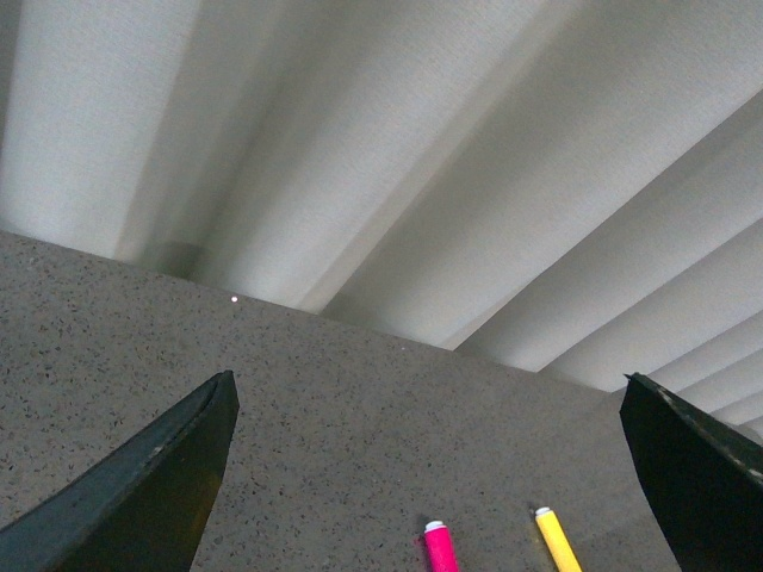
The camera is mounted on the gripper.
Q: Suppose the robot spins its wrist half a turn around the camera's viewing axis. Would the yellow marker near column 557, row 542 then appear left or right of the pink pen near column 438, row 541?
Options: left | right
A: left
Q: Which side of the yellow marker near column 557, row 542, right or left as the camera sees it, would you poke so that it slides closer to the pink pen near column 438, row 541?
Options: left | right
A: right
